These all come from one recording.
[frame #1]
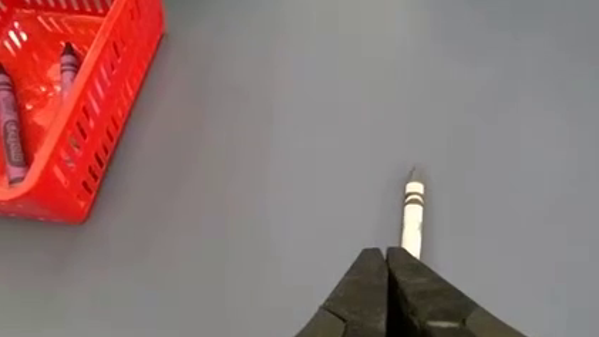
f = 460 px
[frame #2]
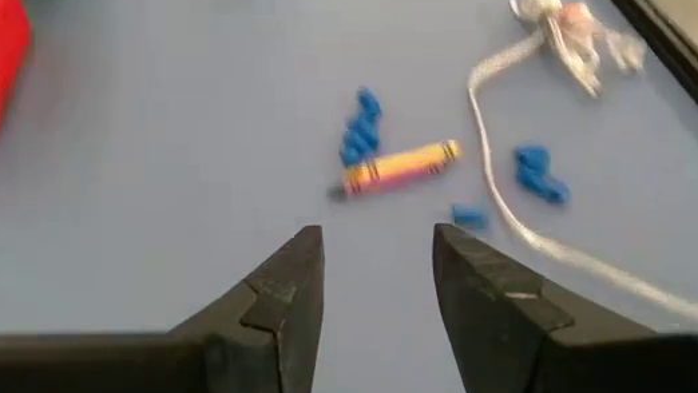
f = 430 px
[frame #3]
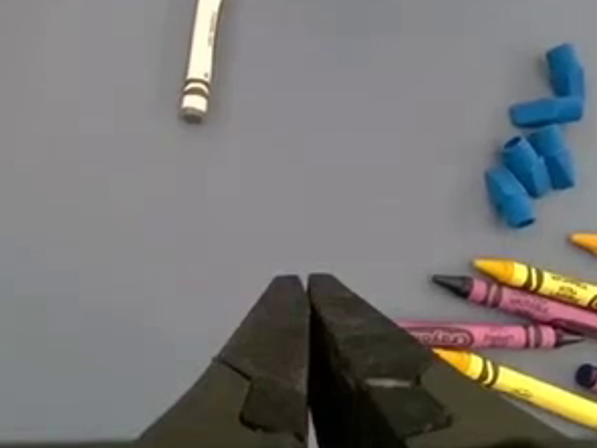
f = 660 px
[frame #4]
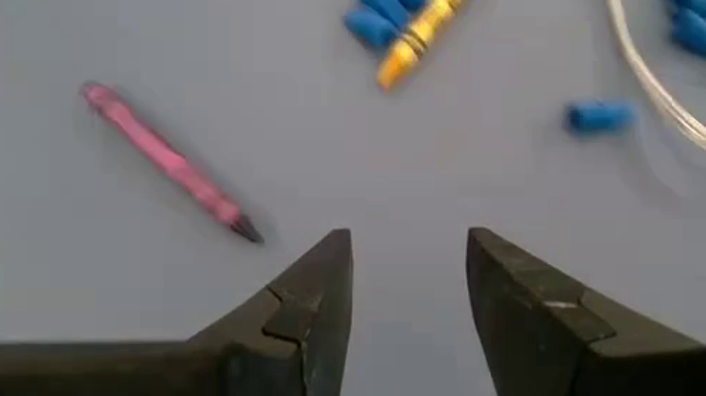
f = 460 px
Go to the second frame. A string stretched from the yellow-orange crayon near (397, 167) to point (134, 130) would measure 0.205 m.
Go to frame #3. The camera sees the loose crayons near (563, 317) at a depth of 0.243 m.
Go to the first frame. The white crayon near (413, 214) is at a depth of 0.202 m.
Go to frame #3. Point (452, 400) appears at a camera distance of 0.068 m.
